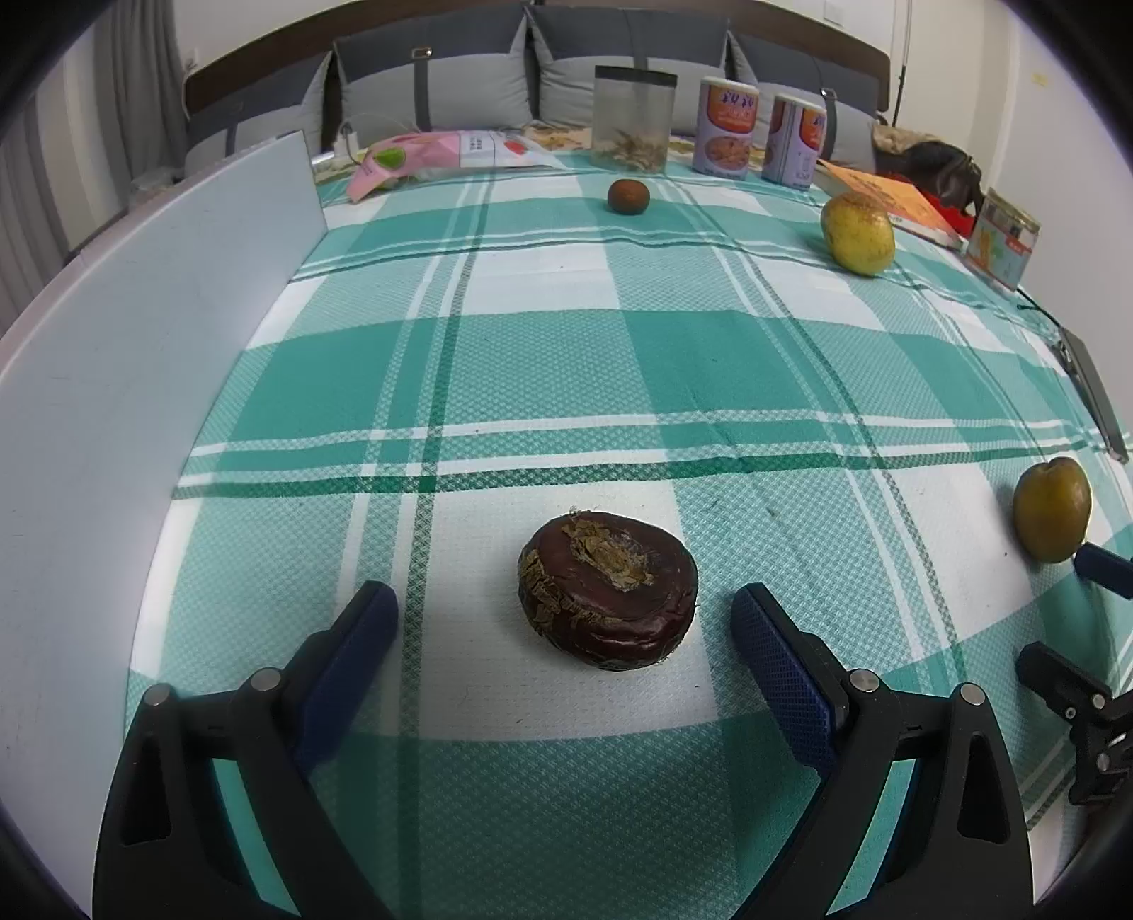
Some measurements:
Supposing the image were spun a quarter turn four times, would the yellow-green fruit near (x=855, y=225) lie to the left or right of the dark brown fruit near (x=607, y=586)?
right

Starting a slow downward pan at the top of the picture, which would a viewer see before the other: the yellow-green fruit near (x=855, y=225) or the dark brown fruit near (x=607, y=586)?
the yellow-green fruit

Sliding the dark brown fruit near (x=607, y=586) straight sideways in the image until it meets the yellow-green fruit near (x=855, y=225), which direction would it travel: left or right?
right

